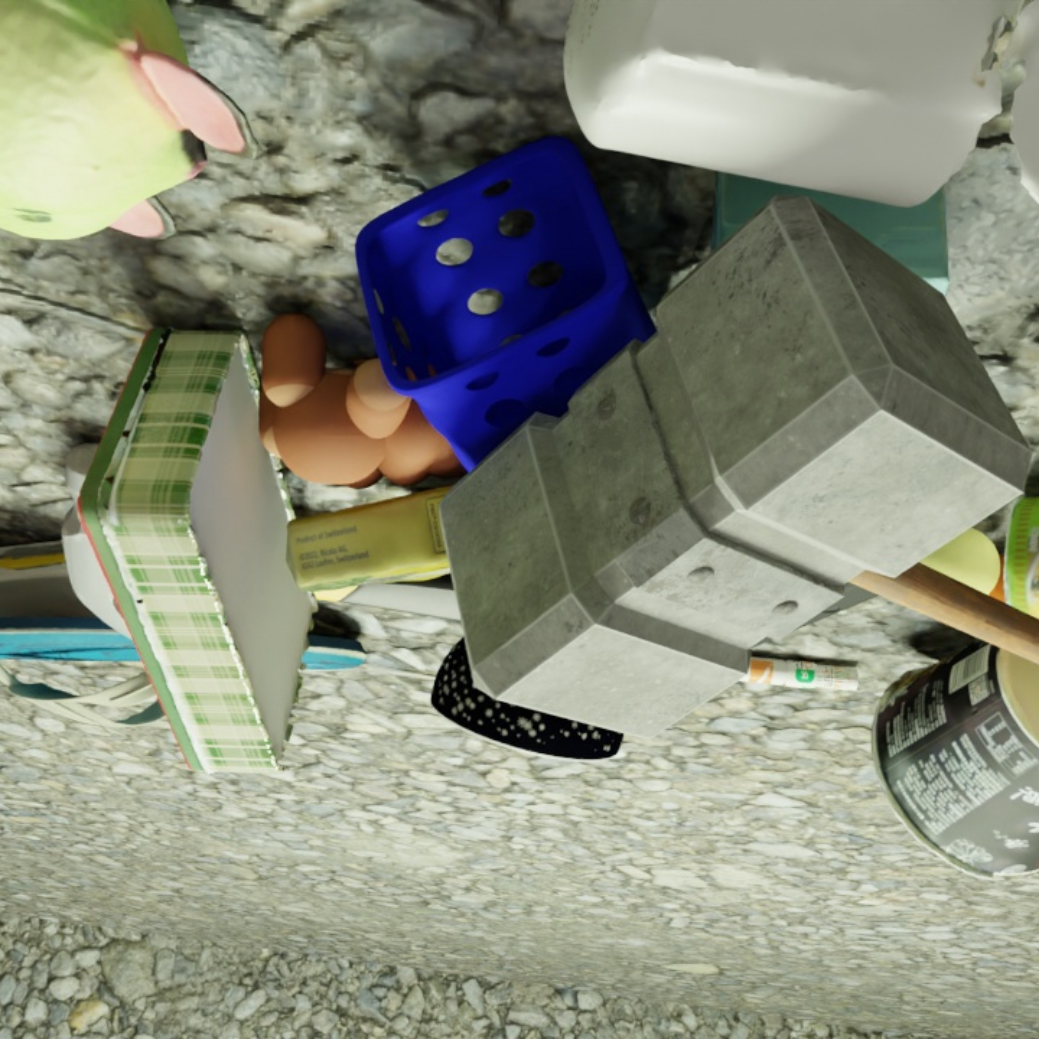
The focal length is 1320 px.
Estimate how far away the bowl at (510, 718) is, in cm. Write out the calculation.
Endpoints: (444, 658), (612, 756)
True span ≈ 11.8 cm
Span in pixels = √((612 - 444)² + (756 - 658)²) = 194 px
Distance from the camera = focal length · true span / span in pixels = 1320 · 11.8 / 194 = 80.3 cm
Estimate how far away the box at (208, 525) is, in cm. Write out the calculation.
Endpoints: (152, 331), (256, 772)
True span ≈ 21.0 cm
Span in pixels = √((256 - 152)² + (772 - 331)²) = 453 px
Distance from the camera = focal length · true span / span in pixels = 1320 · 21.0 / 453 = 61.2 cm
